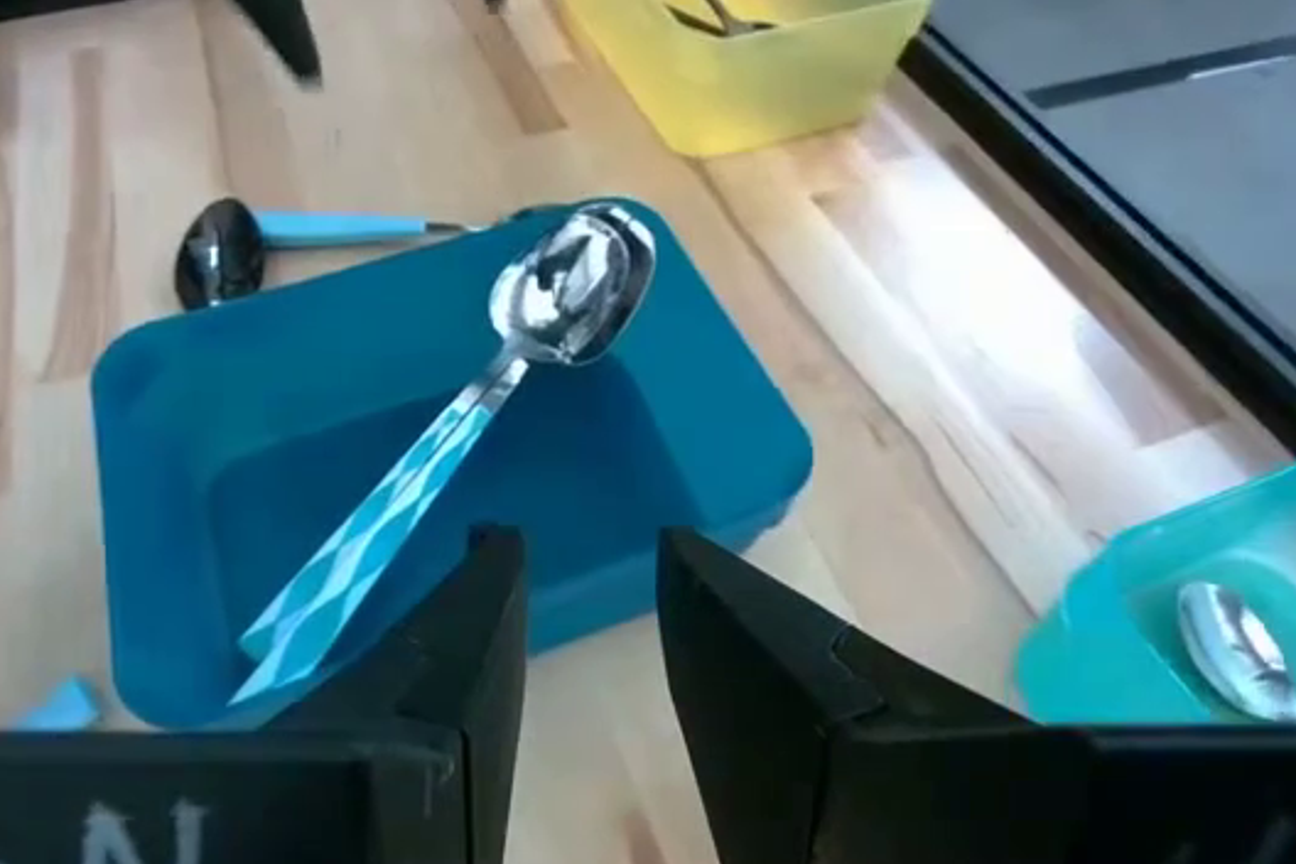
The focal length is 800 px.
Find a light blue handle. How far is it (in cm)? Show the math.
Location: (295, 229)
Edges: (261, 229), (428, 229)
Size in the image = 428 - 261 = 167 px
True size ≈ 7.2 cm
Distance from the camera = focal length · true size / size in the image = 800 · 7.2 / 167 = 34.5 cm
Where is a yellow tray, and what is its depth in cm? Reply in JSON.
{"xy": [742, 92], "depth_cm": 35.8}
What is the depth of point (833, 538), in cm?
27.4
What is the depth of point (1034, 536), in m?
0.27
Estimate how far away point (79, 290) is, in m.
0.34
